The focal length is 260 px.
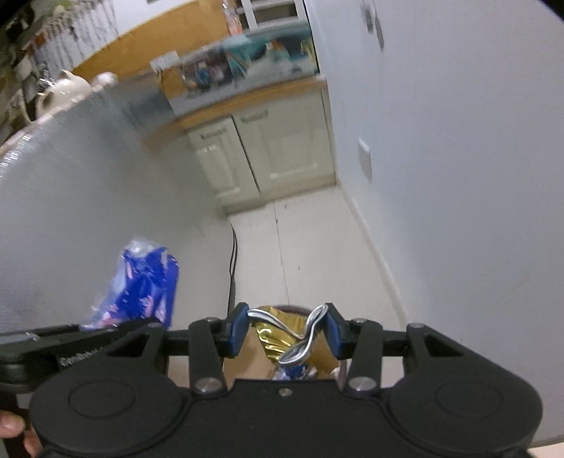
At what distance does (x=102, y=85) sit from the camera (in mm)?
413

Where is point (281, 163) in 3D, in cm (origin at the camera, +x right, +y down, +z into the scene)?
(-2.4, -34.1, 106.8)

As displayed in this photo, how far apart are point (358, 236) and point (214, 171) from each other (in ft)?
2.085

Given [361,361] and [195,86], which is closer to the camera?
[361,361]

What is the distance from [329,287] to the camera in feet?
2.746

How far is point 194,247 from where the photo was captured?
0.723m

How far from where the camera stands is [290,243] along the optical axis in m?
1.015

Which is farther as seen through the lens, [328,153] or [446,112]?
[328,153]

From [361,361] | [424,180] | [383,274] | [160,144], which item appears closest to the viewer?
[361,361]

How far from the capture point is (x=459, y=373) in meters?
0.053

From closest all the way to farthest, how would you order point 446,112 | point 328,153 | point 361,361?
point 361,361 < point 446,112 < point 328,153

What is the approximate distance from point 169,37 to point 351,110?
1.173m

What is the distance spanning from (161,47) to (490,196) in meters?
1.612

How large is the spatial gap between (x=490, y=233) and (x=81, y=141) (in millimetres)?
654

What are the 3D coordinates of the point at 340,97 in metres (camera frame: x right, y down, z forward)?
(0.168, -0.462, 0.722)

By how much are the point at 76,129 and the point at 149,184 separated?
248 millimetres

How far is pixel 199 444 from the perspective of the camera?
0.037 m

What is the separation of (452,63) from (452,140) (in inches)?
4.21

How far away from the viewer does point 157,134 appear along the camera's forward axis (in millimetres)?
638

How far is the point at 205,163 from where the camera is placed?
1.001 metres

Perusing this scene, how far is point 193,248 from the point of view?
0.715 meters

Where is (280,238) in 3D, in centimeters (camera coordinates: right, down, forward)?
(-2.7, -2.4, 105.1)

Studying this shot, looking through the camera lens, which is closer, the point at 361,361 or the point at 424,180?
the point at 361,361
